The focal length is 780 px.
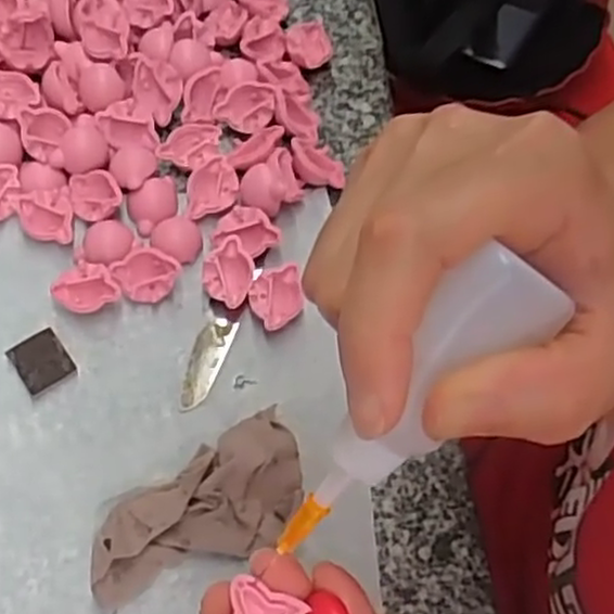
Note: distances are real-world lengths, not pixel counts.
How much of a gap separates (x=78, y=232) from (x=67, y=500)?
0.152 m

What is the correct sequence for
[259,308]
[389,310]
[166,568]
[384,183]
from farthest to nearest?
[259,308] → [166,568] → [384,183] → [389,310]

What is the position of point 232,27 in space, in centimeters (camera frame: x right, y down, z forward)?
(-4.7, -17.1, 48.9)

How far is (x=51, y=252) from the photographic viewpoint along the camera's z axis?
423 mm

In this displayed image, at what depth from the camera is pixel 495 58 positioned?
759 mm

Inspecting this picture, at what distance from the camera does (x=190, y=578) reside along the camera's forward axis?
1.188 feet

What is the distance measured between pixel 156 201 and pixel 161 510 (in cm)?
17.5

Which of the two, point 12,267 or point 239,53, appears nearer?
point 12,267

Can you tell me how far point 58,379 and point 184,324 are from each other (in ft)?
0.241

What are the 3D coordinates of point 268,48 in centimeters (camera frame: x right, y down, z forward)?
(-2.5, -15.6, 48.3)

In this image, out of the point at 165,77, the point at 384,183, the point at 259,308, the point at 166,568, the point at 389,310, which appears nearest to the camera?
the point at 389,310

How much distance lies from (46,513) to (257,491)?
10.6cm

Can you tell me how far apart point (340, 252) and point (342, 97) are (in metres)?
0.319

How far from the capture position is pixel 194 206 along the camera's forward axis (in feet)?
1.426

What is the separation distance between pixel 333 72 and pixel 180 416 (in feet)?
0.777

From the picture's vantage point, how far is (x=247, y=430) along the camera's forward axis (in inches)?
15.17

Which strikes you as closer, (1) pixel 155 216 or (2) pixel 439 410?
(2) pixel 439 410

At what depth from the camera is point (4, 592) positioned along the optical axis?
0.351 metres

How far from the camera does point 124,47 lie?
45.2cm

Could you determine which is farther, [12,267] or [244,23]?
[244,23]

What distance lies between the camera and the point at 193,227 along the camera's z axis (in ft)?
1.411

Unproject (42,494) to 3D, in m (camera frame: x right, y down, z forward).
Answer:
(-0.132, 0.094, 0.371)

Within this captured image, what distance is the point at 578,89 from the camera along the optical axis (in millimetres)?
767
